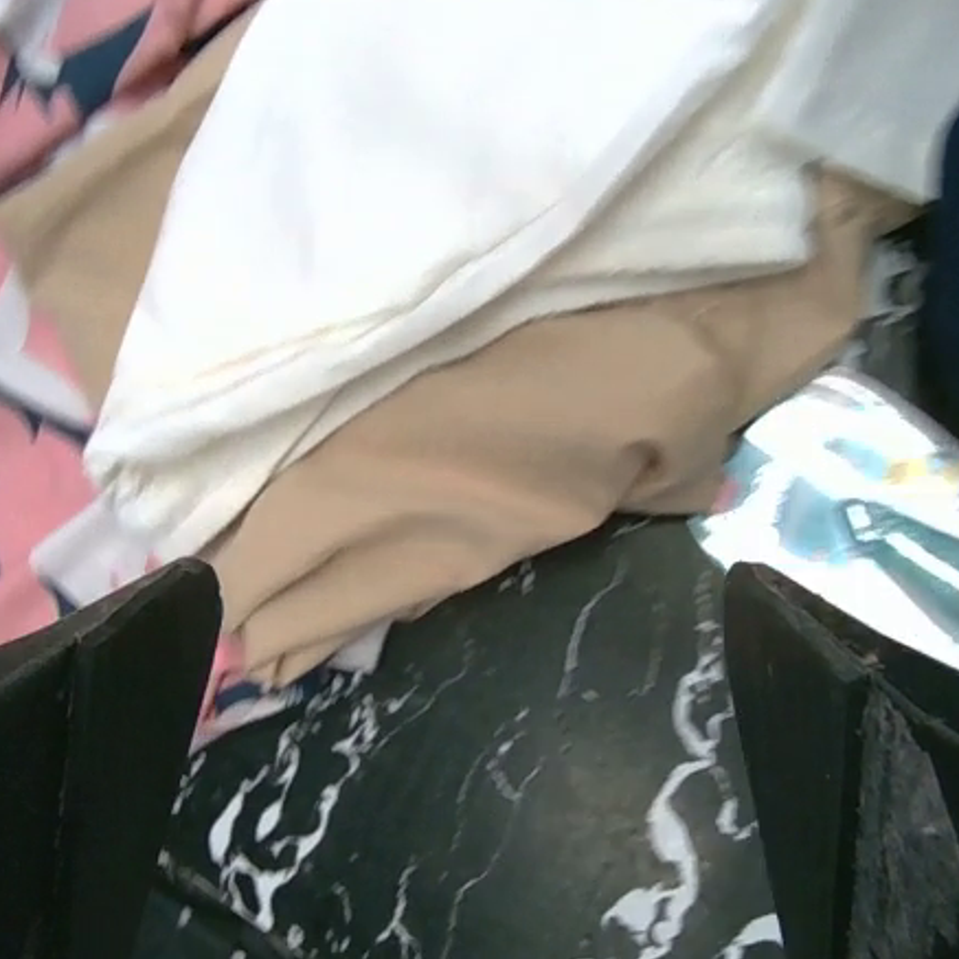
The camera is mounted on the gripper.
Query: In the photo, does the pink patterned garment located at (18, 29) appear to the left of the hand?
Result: Yes
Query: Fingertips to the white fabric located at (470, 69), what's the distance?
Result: 21.9 centimetres
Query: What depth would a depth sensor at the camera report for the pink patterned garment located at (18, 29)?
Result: 39.4 centimetres
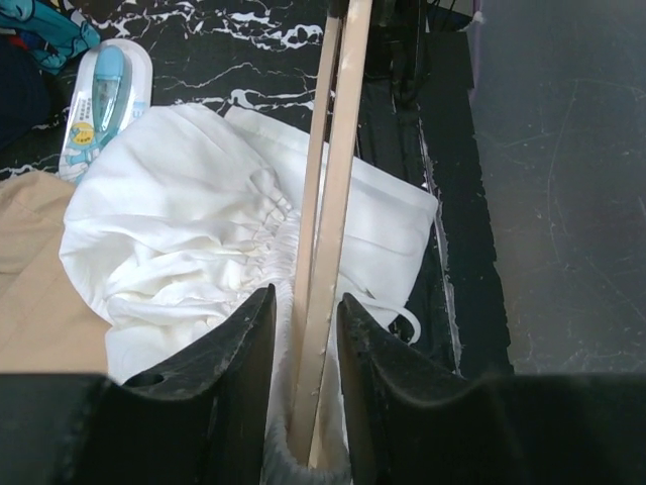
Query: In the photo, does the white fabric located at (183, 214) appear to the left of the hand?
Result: Yes
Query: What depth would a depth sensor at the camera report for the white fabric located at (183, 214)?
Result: 26.9 centimetres
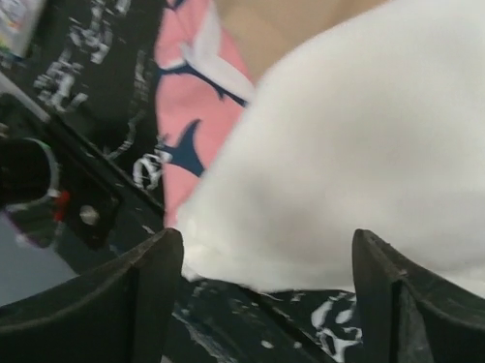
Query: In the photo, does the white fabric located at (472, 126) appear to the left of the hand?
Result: No
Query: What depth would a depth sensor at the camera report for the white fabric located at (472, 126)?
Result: 18.8 centimetres
